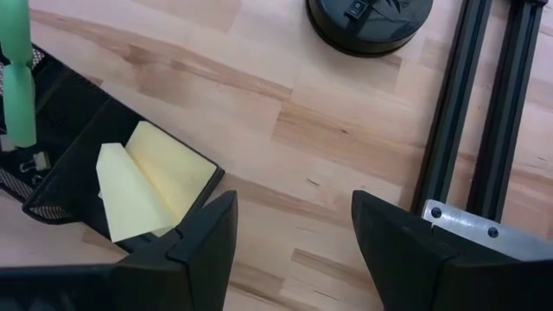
Quick one: left or right to line the gripper up with the organizer at 85,120? Answer: left
Does a leftward translation of the gripper move it away from the small clip at 39,164? Answer: No
